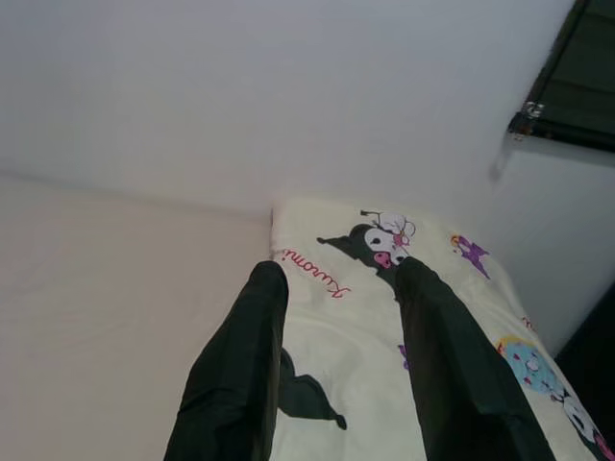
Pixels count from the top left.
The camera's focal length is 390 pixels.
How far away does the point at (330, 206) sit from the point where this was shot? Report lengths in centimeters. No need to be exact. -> Somewhere near 92 centimeters.
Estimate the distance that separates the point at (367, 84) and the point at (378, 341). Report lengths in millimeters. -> Approximately 513 millimeters.
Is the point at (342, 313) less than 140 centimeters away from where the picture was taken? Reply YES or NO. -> YES
